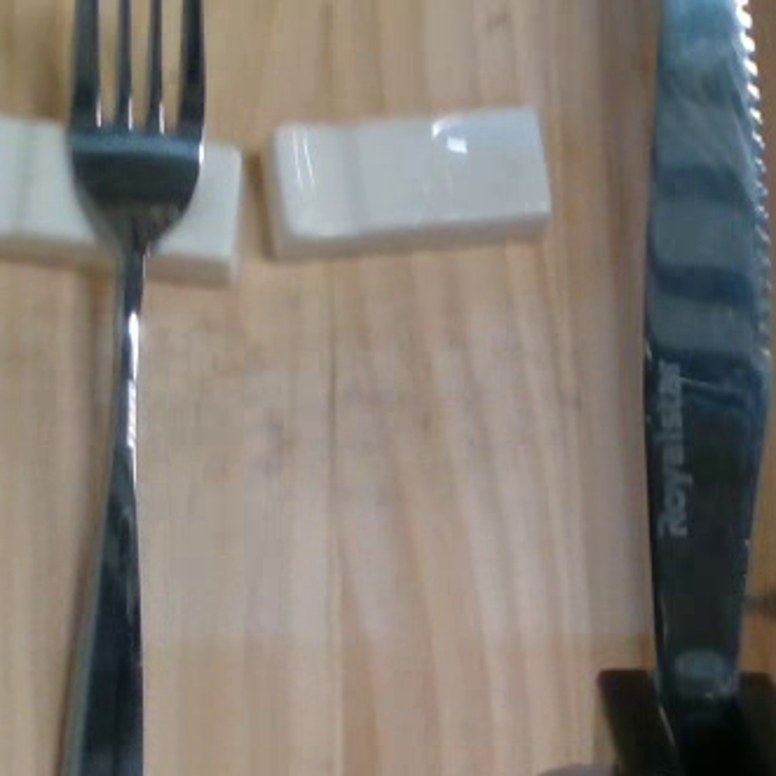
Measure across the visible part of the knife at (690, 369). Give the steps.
Physical size ≈ 1.4 cm
Edge pixels: (645, 369), (770, 369)
Size in the image = 770 − 645 = 125 px
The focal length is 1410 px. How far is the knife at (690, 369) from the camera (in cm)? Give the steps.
Depth = focal length × physical size ÷ size in the image = 1410 × 1.4 ÷ 125 = 15.8 cm
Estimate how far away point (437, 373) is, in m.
0.379
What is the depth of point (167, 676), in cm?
35.1
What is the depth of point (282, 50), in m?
0.390
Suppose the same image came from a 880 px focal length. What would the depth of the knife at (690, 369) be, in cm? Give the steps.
Depth = focal length × physical size ÷ size in the image = 880 × 1.4 ÷ 125 = 9.9 cm
